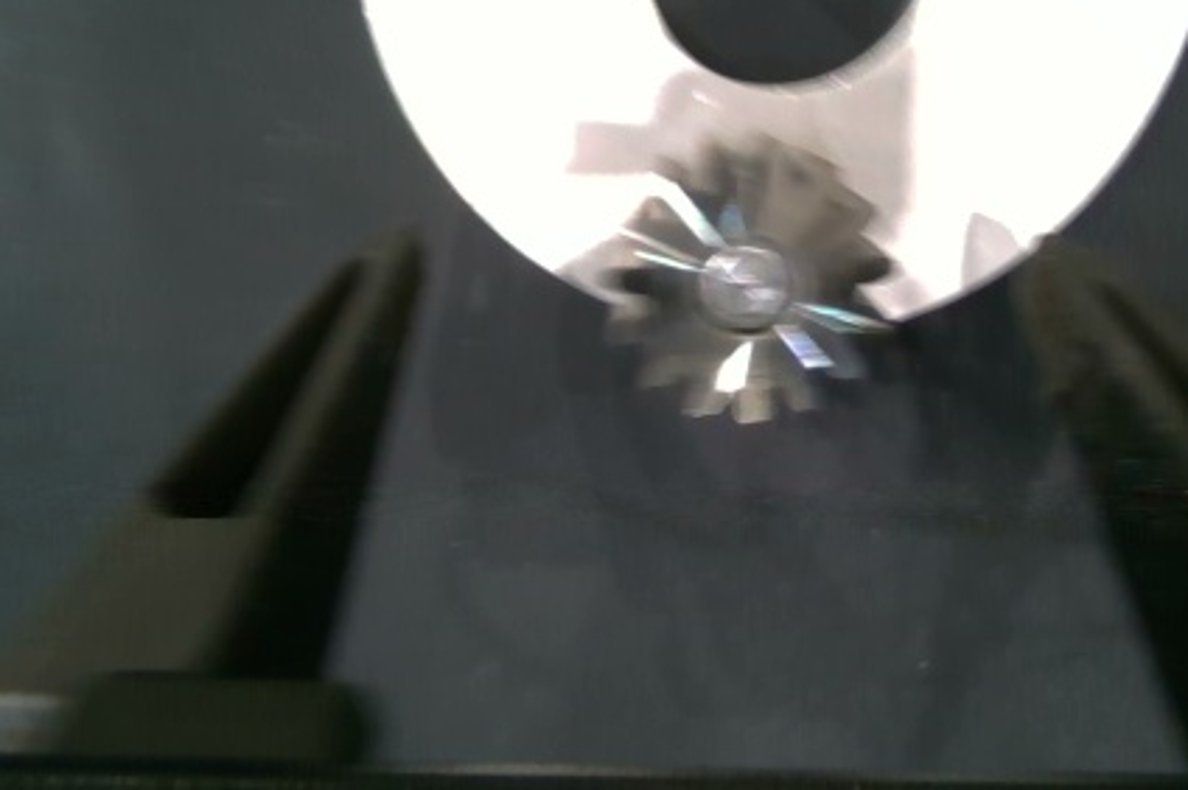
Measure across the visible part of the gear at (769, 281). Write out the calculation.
Physical size ≈ 3.6 cm
Edge pixels: (616, 274), (854, 286)
Apparent size = √((854 - 616)² + (286 - 274)²) = 238 px
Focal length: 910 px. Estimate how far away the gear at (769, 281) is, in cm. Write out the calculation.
Distance from the camera = focal length × physical size / apparent size = 910 × 3.6 / 238 = 13.8 cm
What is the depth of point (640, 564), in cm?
18.5
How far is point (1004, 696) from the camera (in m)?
0.190
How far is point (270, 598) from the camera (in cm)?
7.5
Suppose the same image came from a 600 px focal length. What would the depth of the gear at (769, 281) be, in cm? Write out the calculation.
Distance from the camera = focal length × physical size / apparent size = 600 × 3.6 / 238 = 9.1 cm
